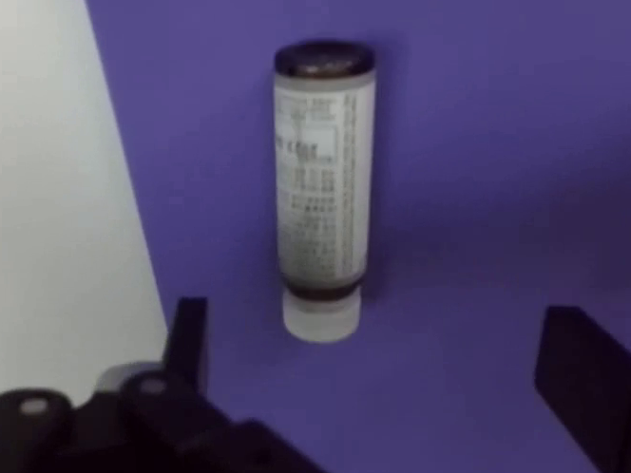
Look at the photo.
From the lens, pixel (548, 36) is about 17.4 cm away.
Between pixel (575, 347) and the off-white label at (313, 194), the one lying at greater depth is the off-white label at (313, 194).
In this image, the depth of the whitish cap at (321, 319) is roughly 19.4 cm.
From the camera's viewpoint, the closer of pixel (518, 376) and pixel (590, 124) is pixel (590, 124).
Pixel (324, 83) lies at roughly 16.0 cm from the camera.
